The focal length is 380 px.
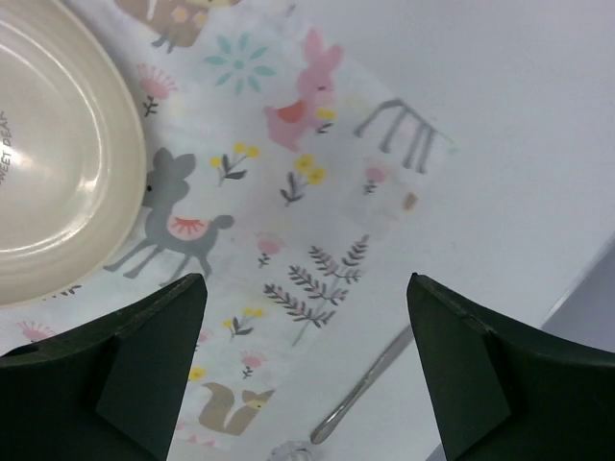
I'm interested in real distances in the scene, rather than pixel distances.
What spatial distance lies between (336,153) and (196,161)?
10.1 centimetres

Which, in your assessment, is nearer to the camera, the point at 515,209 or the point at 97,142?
the point at 97,142

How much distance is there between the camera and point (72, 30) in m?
0.210

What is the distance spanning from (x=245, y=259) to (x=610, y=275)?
42.1 cm

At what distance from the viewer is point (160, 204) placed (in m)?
0.260

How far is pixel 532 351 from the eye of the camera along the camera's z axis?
7.0 cm

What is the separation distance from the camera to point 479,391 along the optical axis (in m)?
0.086

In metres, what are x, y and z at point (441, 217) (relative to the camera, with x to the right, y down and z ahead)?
(0.121, -0.010, 0.331)

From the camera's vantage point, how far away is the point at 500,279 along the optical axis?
0.382m

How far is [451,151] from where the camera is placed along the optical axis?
308mm

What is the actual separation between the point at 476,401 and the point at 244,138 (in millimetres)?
214

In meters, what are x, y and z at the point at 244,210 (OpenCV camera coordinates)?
(-0.044, -0.013, 0.278)

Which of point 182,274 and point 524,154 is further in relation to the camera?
point 524,154

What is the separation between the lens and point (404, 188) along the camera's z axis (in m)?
0.310

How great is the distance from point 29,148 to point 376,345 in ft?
1.052

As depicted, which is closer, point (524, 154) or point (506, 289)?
point (524, 154)

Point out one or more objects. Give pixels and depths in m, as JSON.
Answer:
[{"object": "plate", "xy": [47, 163], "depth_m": 0.231}, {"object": "silver utensil handle", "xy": [364, 385], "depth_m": 0.388}]

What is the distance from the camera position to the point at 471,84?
0.290m
